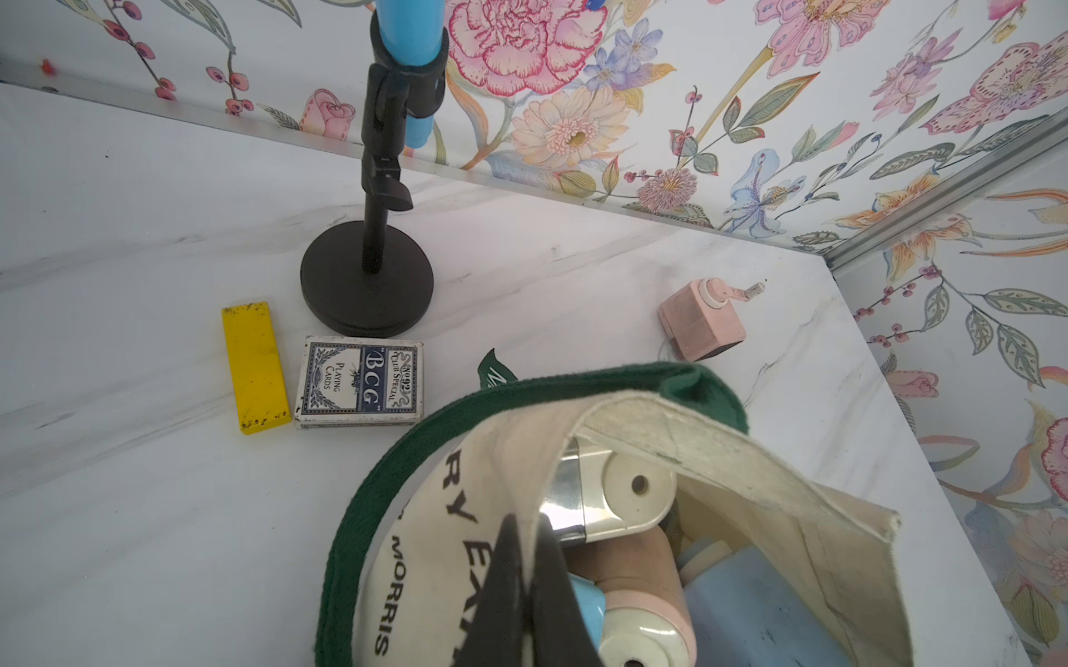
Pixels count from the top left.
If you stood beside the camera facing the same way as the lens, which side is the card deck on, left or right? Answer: left
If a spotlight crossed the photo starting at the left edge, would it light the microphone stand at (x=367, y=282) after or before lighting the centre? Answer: before
